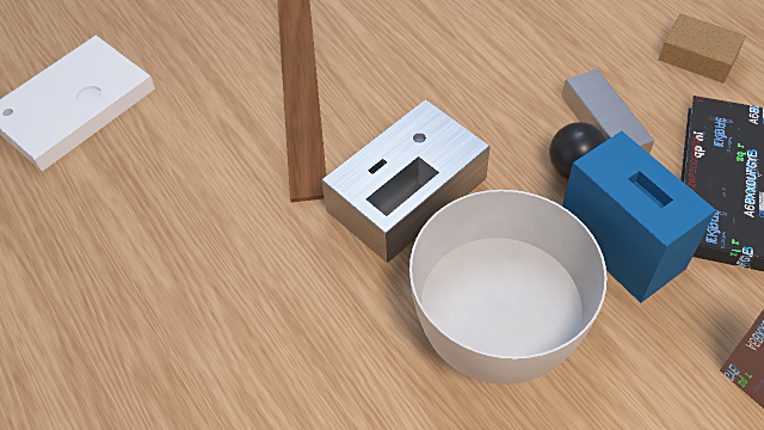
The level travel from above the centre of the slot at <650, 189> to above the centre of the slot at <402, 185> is 14.7 cm.
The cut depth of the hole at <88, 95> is 0.3 cm.
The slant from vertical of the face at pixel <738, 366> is 0°.
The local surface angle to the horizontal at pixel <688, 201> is 0°.
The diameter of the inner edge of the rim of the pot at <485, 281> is 10.9 cm.
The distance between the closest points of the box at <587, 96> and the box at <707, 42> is 5.8 cm.
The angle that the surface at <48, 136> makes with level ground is 0°.
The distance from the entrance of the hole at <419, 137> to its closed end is 0.5 cm.
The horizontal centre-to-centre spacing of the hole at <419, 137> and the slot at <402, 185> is 4.0 cm.
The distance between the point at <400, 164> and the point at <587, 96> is 15.1 cm.
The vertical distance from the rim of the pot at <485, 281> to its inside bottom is 4.4 cm.
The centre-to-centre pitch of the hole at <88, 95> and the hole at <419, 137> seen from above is 24.9 cm.
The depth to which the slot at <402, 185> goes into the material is 2.9 cm.
